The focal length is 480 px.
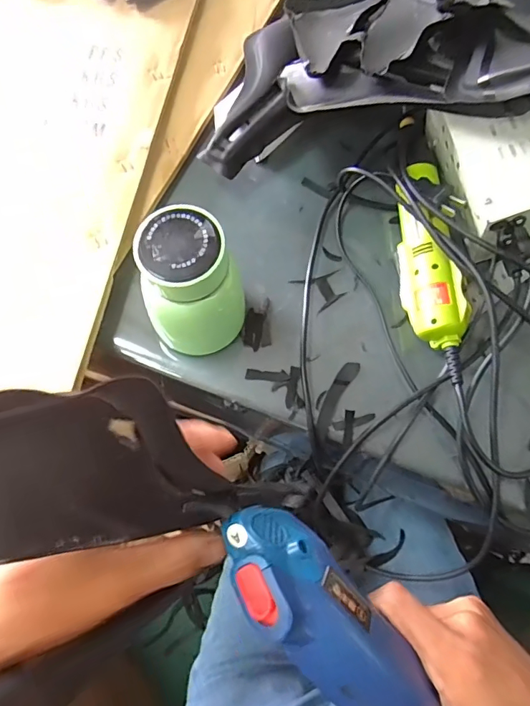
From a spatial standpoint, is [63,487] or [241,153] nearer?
[63,487]

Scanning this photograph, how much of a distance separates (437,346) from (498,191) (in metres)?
0.132

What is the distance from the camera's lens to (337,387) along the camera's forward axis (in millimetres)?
417

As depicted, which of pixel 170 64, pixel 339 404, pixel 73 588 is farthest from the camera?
pixel 170 64

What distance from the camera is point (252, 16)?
550 millimetres

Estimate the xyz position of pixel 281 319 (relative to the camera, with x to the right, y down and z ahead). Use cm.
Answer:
(1.5, -3.0, 43.4)

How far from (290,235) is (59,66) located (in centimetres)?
30.4

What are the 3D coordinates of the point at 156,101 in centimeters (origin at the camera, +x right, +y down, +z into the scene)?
(-11.1, -25.7, 48.6)

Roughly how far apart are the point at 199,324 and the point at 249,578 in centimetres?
22.6

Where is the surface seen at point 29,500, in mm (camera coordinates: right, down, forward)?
(-72, 45, 145)

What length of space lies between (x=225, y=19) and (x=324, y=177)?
241 mm

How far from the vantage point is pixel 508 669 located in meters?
0.219

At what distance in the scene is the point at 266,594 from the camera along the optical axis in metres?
0.196

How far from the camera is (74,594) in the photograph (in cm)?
18.8

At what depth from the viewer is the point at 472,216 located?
1.330ft

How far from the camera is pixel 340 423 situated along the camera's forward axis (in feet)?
1.316

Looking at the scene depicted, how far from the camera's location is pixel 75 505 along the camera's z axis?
0.162 meters

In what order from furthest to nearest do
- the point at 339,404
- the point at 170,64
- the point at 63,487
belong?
the point at 170,64
the point at 339,404
the point at 63,487

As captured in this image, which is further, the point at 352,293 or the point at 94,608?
the point at 352,293

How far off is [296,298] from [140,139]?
224 millimetres

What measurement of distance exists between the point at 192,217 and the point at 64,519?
0.748ft

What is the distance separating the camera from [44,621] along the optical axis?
0.594 ft

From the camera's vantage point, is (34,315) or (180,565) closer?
(180,565)
